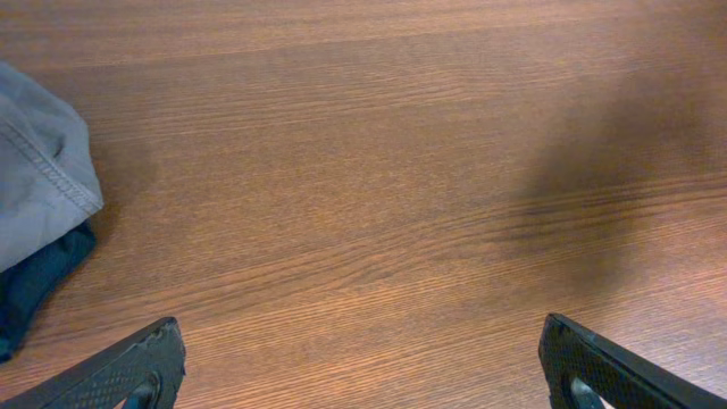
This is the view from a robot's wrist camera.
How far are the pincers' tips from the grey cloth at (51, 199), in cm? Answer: Around 26.6 cm.
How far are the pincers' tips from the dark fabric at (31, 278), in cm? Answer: Around 28.0 cm.
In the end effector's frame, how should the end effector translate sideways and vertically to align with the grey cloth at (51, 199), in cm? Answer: Left: 21.4 cm, down: 3.4 cm.
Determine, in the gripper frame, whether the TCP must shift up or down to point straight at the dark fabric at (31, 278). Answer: Down.
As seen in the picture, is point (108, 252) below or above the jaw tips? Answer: Above.
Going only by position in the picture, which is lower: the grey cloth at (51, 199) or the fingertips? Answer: The fingertips.
